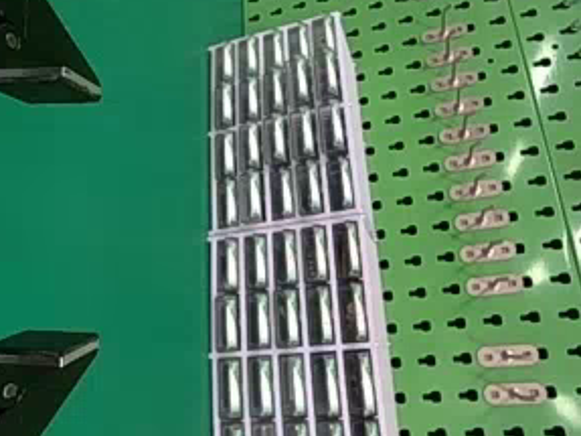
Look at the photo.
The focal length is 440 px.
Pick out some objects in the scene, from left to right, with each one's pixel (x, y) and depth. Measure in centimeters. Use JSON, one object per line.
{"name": "metal pegboard hook", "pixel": [509, 353], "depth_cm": 61.2}
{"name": "metal pegboard hook", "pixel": [515, 392], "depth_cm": 59.7}

